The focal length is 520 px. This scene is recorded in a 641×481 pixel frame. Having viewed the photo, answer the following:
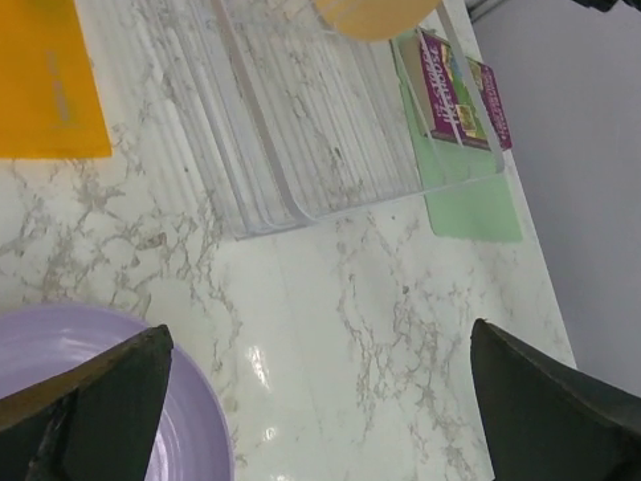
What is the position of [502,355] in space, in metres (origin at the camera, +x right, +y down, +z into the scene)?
(0.042, 0.027, 0.117)

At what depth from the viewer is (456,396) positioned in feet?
1.851

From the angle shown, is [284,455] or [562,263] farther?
[562,263]

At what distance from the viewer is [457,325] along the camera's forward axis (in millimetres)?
603

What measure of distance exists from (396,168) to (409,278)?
0.133 m

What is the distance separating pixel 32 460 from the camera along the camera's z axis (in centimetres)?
7.7

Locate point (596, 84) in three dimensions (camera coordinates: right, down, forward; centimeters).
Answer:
(42.5, -24.0, 80.1)

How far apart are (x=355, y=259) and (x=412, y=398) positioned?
152mm

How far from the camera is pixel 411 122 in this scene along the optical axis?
66.5 centimetres

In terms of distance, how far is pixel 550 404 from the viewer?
92 mm

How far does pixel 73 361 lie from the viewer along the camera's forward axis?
32.2 centimetres

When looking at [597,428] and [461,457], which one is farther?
[461,457]

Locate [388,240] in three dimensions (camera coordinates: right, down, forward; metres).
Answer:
(0.074, 0.001, 0.565)

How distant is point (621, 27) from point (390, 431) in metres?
0.689

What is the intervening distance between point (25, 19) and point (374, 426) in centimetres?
42.7

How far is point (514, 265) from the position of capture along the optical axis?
733mm

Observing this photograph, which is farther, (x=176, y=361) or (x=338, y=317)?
(x=338, y=317)

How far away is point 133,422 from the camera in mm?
116

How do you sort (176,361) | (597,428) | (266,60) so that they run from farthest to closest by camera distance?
(266,60), (176,361), (597,428)

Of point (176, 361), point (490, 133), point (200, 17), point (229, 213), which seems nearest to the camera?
point (176, 361)

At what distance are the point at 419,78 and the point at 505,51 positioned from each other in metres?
0.330

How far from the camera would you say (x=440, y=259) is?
2.029 ft

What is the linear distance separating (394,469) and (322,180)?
11.28 inches
